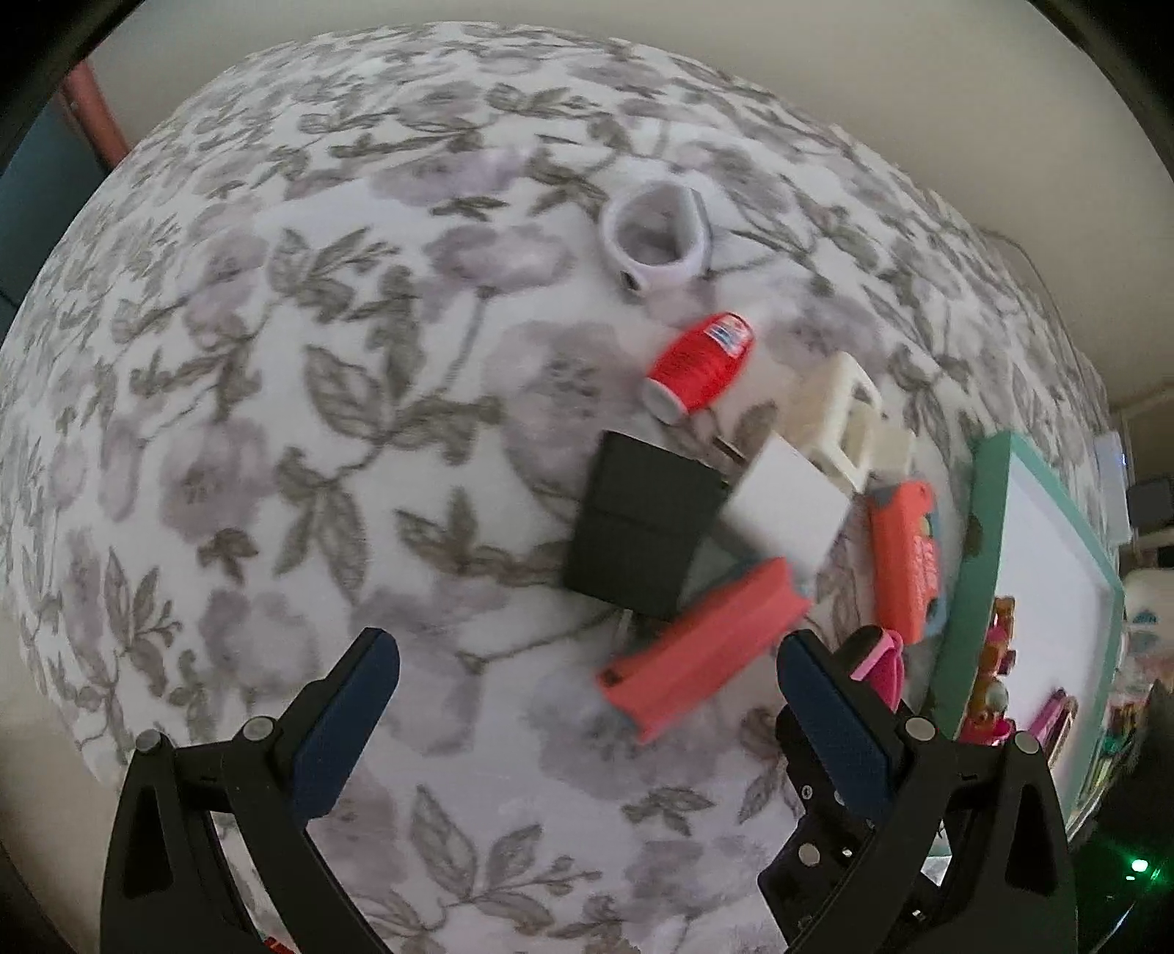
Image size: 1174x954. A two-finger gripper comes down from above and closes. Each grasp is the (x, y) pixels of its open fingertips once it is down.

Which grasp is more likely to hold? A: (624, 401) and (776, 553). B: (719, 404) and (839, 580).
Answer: B

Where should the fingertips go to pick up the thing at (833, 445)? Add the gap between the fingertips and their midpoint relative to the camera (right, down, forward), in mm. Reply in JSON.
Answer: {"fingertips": [[696, 437], [839, 577]], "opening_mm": 82, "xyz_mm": [72, 2, 161]}

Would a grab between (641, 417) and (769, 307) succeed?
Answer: Yes

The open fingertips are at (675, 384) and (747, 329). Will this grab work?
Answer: No

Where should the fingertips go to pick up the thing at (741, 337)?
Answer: [[670, 316], [756, 395]]

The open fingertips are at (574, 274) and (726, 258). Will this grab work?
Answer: Yes

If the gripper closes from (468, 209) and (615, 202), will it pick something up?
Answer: No

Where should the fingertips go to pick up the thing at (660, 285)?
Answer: [[575, 241], [713, 249]]

